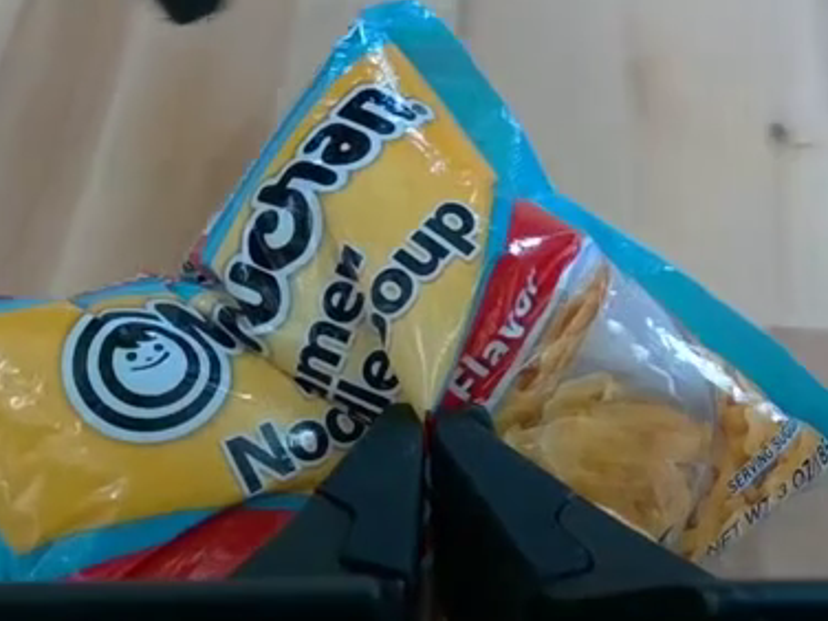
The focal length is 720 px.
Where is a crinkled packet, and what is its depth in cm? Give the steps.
Position in the image: (432, 287)
Endpoints: (284, 123), (725, 542)
Apparent size = sqrt((725 - 284)**2 + (542 - 123)**2) = 608 px
Physical size ~ 10.3 cm
Depth = focal length * physical size / apparent size = 720 * 10.3 / 608 = 12.2 cm
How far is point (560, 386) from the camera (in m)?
0.113
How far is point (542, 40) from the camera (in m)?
0.178
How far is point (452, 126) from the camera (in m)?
0.127
